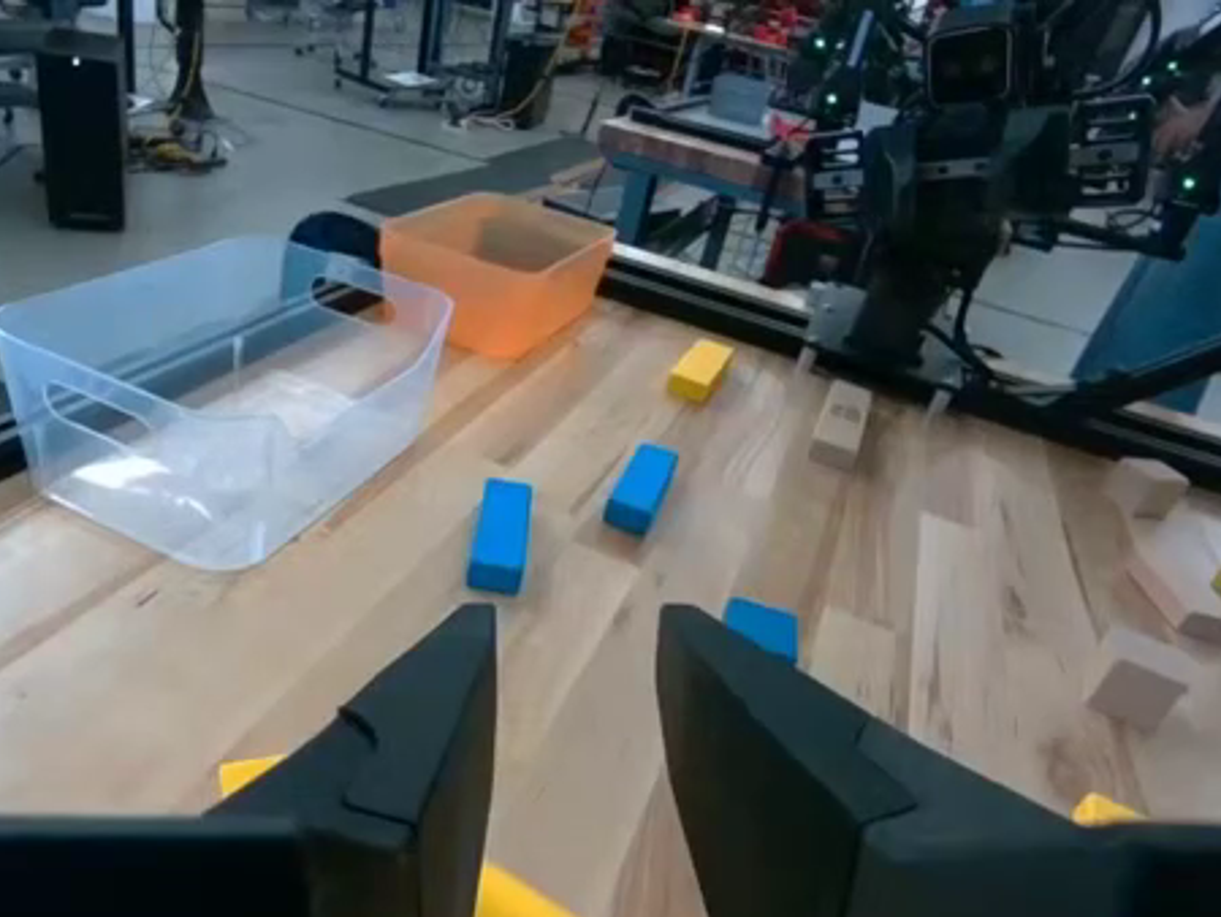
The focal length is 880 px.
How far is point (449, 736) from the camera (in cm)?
7.0
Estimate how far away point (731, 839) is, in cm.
8.2
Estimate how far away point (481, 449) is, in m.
0.510
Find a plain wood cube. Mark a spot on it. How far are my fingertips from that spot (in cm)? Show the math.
Where the fingertips would meet: at (591, 650), depth ≈ 11.0 cm
Plain wood cube: at (1140, 682), depth ≈ 39.1 cm
Forward = object depth - fingertip depth = 39.1 - 11.0 = 28.1 cm
Right of the fingertips ≈ 27.3 cm
Down from the fingertips ≈ 6.5 cm
Total distance = sqrt(forward^2 + right^2 + down^2) = sqrt(28.1^2 + 27.3^2 + 6.5^2) = 39.7 cm
